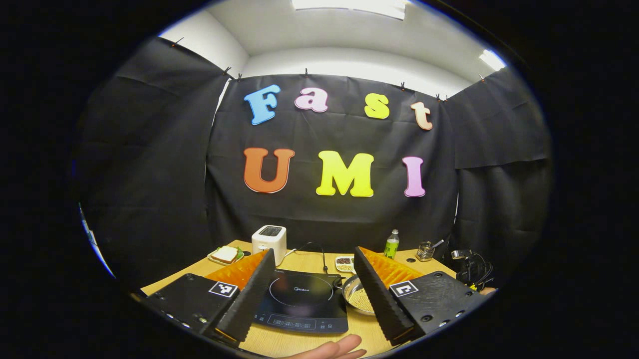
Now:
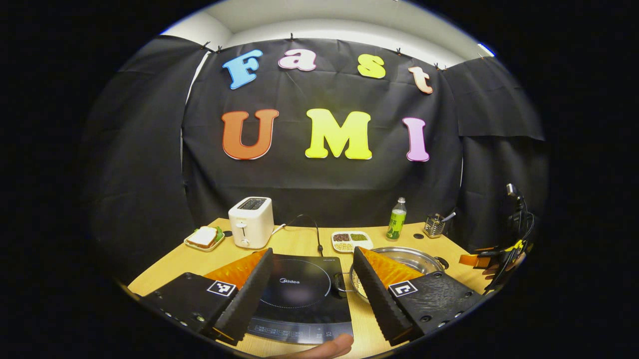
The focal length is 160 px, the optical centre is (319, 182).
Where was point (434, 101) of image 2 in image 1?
[433, 136]
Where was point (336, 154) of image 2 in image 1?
[342, 192]
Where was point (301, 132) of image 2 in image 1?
[313, 171]
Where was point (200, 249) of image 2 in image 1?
[222, 264]
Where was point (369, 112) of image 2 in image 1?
[373, 154]
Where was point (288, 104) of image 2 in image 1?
[302, 144]
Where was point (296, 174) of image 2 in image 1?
[307, 207]
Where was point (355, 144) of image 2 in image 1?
[359, 184]
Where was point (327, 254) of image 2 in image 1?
[331, 272]
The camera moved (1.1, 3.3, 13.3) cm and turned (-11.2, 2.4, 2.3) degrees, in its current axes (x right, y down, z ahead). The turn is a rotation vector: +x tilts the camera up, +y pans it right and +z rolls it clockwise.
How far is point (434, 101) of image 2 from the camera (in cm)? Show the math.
Match in image 1: (433, 136)
Lens distortion: too large to triangulate
Depth by eye ≈ 69.9 cm
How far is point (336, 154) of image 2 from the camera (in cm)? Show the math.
Match in image 1: (342, 192)
Lens distortion: small
Corrected for the turn = (342, 192) rotated by (11.2, -2.4, -2.3) degrees = (335, 160)
Disparity in y = 160 - 154 = 6 px, too small to triangulate
Depth by eye ≈ 75.8 cm
